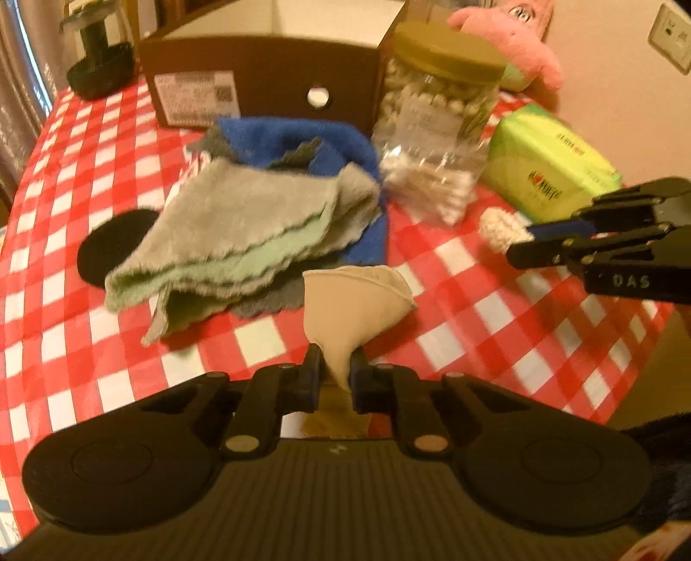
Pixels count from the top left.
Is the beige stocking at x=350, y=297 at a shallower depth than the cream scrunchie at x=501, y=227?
yes
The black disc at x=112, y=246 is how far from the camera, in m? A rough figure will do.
0.21m
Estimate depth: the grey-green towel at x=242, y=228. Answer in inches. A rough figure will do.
8in
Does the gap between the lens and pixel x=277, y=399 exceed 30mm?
yes
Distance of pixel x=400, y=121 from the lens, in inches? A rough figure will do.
9in
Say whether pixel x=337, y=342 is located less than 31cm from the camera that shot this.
yes
